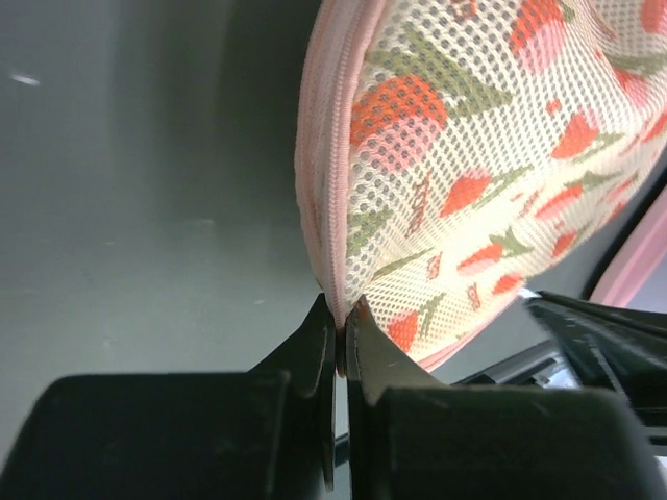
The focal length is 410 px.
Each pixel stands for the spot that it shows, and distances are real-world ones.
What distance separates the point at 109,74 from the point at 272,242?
0.088 metres

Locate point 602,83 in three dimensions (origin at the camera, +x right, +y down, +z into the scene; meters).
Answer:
(0.100, -0.063, 0.152)

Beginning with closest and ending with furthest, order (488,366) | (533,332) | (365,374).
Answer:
(365,374), (488,366), (533,332)

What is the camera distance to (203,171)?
0.471ft

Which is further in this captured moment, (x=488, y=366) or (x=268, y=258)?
(x=488, y=366)

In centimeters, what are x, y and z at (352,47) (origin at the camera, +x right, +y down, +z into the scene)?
(0.3, -4.6, 9.2)

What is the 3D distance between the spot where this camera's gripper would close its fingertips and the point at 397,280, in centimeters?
2.3

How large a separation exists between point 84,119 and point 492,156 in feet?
0.415

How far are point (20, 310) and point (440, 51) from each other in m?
0.149

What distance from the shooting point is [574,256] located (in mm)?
451

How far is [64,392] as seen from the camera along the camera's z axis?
0.034 meters

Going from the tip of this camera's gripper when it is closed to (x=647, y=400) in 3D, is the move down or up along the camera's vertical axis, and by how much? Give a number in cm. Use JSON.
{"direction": "down", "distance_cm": 6.6}

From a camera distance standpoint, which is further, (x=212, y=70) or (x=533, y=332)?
(x=533, y=332)

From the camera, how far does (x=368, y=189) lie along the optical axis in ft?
0.362

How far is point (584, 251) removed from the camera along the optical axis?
1.517ft

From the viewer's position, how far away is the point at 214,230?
158 mm

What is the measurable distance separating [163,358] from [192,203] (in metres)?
0.073

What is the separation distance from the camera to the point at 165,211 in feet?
0.468

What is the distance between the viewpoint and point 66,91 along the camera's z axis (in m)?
0.109

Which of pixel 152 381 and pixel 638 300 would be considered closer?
pixel 152 381

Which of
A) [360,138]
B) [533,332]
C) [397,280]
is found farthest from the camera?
[533,332]

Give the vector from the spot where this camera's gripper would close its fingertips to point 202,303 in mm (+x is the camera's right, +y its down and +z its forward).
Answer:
(-59, 3, 23)

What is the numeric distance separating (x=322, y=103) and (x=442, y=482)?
0.285 ft

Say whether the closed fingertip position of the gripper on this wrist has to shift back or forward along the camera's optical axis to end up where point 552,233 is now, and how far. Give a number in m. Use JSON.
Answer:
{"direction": "forward", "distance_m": 0.057}

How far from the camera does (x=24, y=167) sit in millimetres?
111

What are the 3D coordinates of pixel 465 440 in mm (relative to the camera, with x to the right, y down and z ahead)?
(10, 14, 31)

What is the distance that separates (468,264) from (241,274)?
100mm
